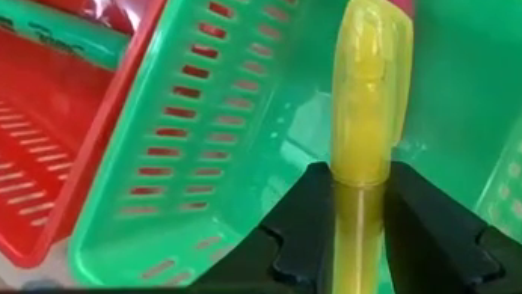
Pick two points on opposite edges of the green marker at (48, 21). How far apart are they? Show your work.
Physical size: about 1.6 cm
Opposite edges: (41, 42), (53, 8)
Apparent size = sqrt((53 - 41)^2 + (42 - 8)^2) = 36 px
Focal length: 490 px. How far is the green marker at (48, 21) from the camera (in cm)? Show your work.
Distance from the camera = focal length * physical size / apparent size = 490 * 1.6 / 36 = 21.8 cm
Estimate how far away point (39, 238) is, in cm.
15.0
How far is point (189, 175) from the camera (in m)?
0.172
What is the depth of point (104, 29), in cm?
20.4
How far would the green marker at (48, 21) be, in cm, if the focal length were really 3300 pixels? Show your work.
Distance from the camera = focal length * physical size / apparent size = 3300 * 1.6 / 36 = 146.7 cm
